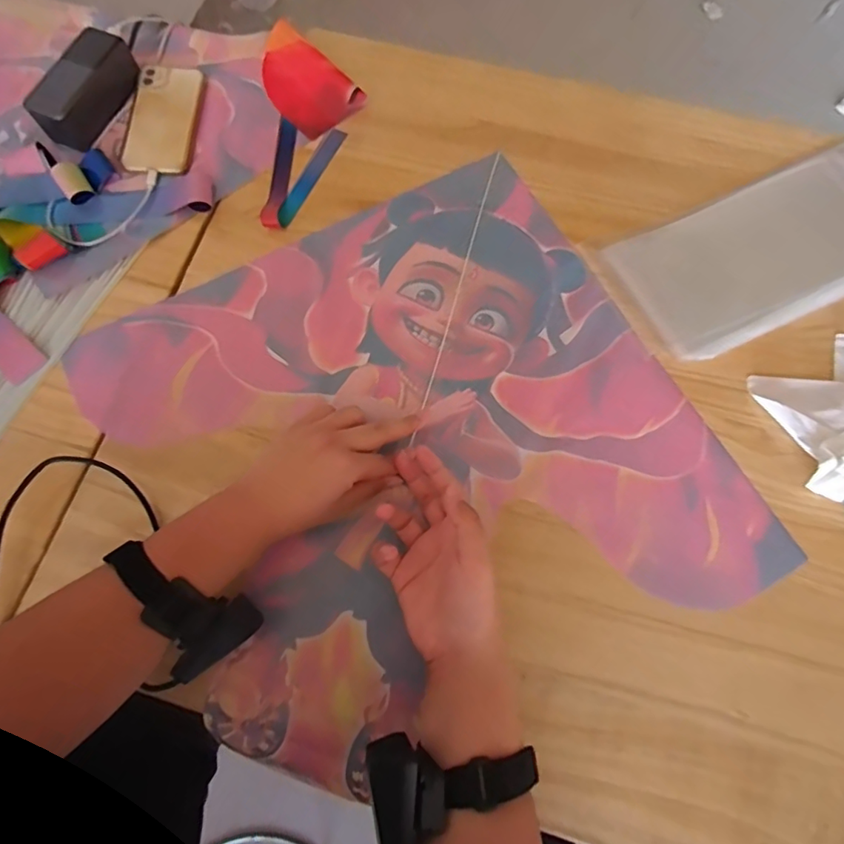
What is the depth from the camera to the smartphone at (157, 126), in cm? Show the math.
Opposite edges: (172, 67), (152, 172)
Physical span across the line of sight ≈ 12.6 cm
Span in pixels = sqrt((172 - 152)^2 + (172 - 67)^2) = 107 px
Focal length ≈ 510 px
Distance = focal length * physical span / span in pixels = 510 * 12.6 / 107 = 60.1 cm
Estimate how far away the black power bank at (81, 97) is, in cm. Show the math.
Opposite edges: (124, 41), (47, 135)
Physical span across the line of sight ≈ 14.2 cm
Span in pixels = sqrt((124 - 47)^2 + (135 - 41)^2) = 122 px
Distance = focal length * physical span / span in pixels = 510 * 14.2 / 122 = 59.4 cm
